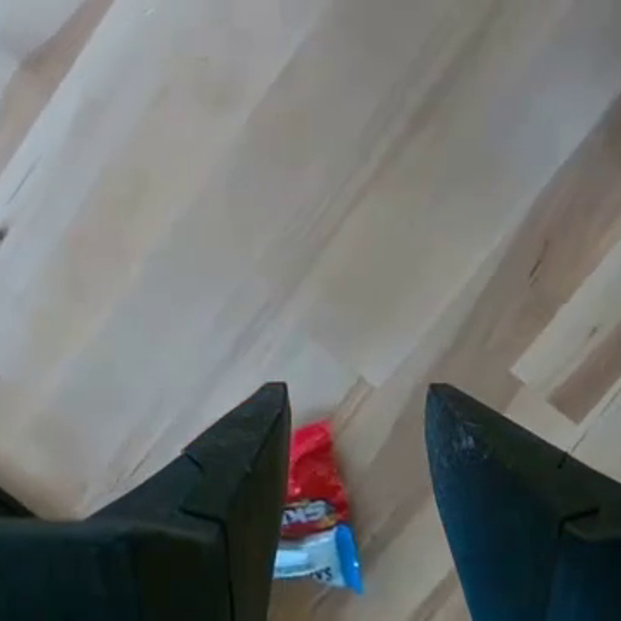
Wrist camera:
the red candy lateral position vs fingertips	left: 0.9cm
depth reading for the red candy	27.4cm
